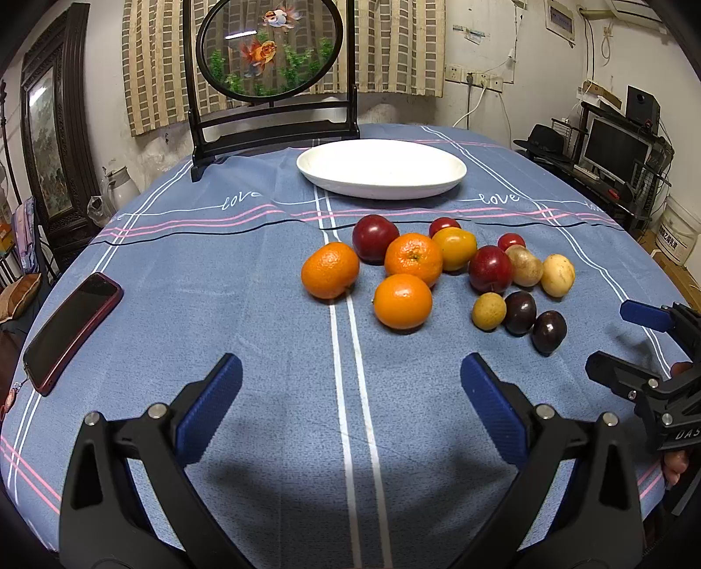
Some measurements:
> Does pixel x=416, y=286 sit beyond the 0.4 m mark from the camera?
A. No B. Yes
A
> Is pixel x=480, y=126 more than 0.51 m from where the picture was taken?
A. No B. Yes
B
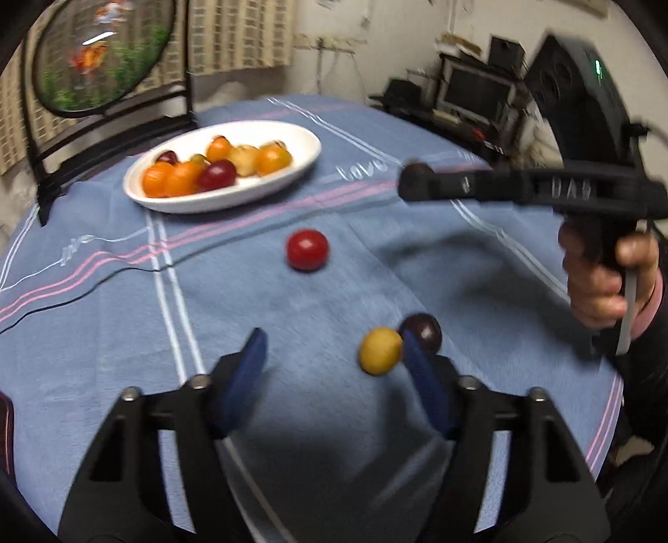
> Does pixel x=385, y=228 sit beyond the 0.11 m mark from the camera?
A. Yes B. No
A
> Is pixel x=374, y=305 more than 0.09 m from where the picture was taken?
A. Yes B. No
A
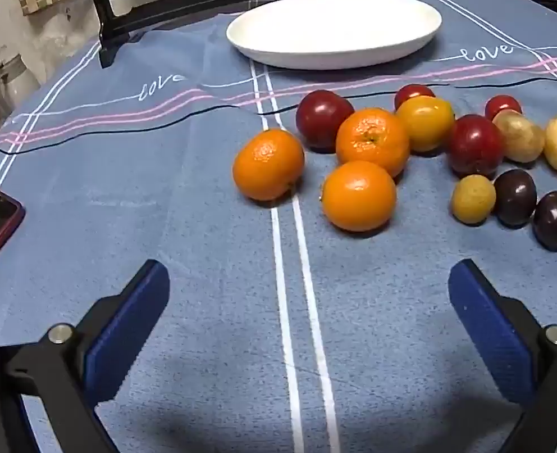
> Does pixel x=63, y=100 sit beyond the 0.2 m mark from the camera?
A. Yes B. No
A
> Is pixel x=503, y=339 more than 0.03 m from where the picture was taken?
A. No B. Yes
B
